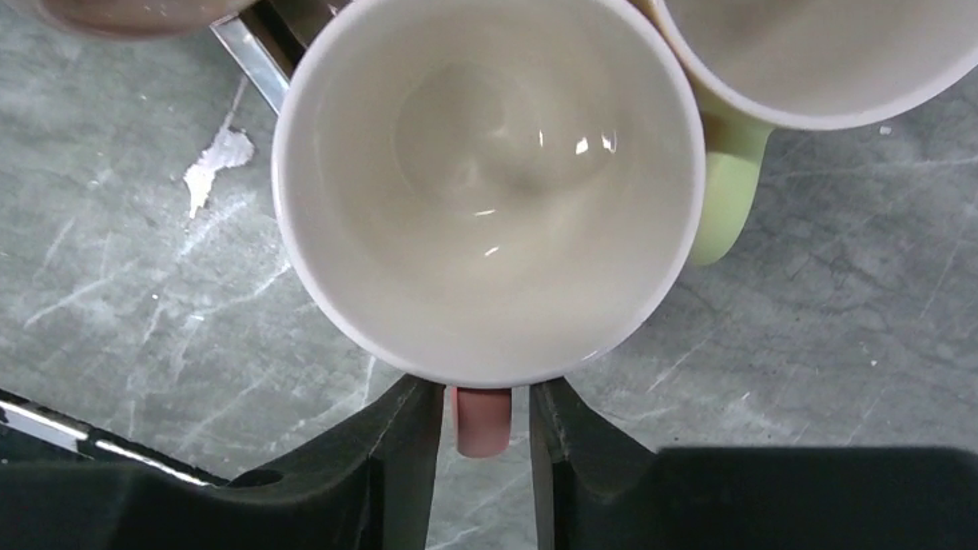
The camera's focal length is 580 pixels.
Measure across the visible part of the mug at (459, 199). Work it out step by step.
Physical span ≈ 8.0 cm
Edge pixels: (335, 324), (643, 16)
Apparent span = √((643 - 335)² + (324 - 16)²) = 436 px
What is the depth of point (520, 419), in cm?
24.3
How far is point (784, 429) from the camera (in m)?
0.25
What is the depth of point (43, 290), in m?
0.21
